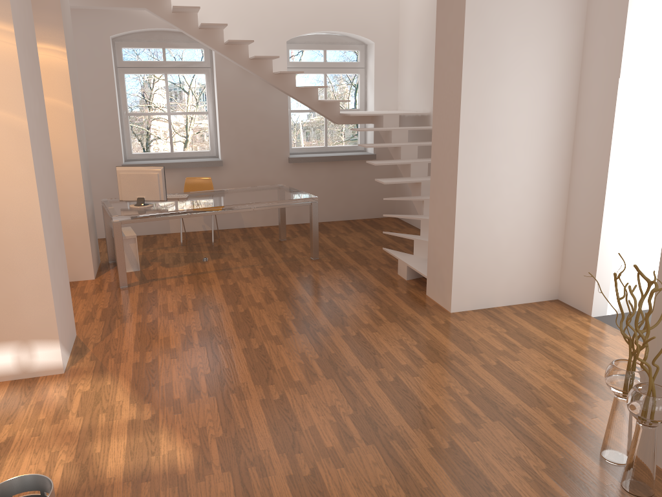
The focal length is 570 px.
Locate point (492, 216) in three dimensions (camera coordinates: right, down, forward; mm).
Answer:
(1402, -278, 4983)

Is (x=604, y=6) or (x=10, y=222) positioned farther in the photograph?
(x=604, y=6)

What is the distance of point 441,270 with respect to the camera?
5.22 m

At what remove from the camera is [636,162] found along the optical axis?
472 cm

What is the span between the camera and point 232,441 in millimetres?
3258

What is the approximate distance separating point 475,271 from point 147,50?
6971mm

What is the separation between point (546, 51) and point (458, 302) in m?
2.23

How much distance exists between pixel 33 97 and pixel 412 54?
5.45m

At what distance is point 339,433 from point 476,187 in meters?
2.51

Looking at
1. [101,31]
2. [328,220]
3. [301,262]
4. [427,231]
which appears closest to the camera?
[427,231]

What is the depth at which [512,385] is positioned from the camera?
384 centimetres

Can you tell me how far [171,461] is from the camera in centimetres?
309

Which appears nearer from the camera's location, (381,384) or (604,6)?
(381,384)

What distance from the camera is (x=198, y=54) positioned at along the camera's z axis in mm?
9605

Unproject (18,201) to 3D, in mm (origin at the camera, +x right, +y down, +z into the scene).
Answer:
(-2023, -303, 3711)

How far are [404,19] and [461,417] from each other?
6344 mm

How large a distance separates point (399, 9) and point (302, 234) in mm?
3547

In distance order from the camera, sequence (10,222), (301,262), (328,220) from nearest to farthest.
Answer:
(10,222) < (301,262) < (328,220)

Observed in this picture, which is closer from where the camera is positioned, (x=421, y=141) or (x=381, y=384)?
(x=381, y=384)

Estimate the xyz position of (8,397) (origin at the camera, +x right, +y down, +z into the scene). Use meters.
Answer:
(-2.12, 0.97, 3.76)

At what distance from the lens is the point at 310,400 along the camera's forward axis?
12.1 feet

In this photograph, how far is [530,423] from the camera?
3.40 metres

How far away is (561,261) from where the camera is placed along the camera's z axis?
17.4 feet
